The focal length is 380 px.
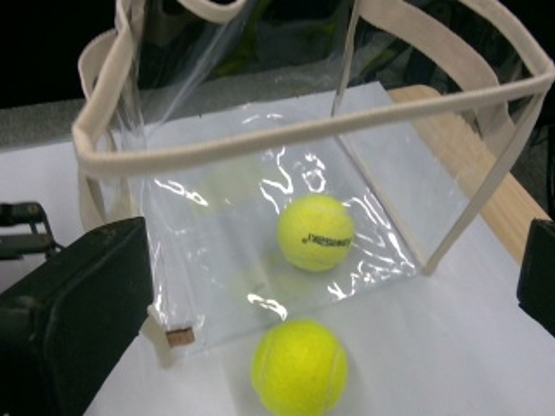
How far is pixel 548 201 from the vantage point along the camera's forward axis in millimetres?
1224

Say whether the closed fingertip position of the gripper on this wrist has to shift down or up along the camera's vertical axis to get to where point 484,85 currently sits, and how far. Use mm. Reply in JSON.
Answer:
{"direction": "up", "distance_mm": 94}

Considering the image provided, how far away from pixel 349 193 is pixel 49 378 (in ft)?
1.19

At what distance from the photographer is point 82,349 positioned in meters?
0.06

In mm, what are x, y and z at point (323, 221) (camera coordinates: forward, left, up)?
(301, -37, -10)

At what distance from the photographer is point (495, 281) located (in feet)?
1.14

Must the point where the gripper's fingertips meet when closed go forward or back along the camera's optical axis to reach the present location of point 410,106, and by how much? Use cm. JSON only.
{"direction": "forward", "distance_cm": 5.2}

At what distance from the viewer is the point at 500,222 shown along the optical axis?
0.41m

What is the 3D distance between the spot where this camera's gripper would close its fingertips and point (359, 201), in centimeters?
29.3

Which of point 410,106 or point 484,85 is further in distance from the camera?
point 484,85

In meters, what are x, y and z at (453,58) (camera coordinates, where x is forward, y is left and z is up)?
(0.283, -0.137, 0.116)

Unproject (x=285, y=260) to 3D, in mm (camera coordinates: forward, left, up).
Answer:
(352, -8, -49)

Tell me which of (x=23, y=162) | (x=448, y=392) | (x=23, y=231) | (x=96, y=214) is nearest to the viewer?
(x=96, y=214)

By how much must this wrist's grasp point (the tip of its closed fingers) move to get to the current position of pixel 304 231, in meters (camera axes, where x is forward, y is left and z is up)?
(0.190, -0.006, -0.012)

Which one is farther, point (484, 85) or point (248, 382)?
point (248, 382)

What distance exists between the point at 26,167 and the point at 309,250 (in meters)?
0.30

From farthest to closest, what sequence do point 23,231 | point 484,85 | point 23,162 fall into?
point 23,162 > point 23,231 > point 484,85

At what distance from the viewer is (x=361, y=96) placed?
49.0 cm

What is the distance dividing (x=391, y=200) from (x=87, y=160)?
323 mm

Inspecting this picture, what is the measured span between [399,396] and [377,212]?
175mm

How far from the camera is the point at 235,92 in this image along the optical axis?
45.8 cm

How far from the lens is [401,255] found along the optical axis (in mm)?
359

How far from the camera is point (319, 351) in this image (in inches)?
9.64

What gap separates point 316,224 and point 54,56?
98.6 centimetres

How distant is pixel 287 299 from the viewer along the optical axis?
1.083 feet

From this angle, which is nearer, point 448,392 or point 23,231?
point 448,392

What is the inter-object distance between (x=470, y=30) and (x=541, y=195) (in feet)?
4.11
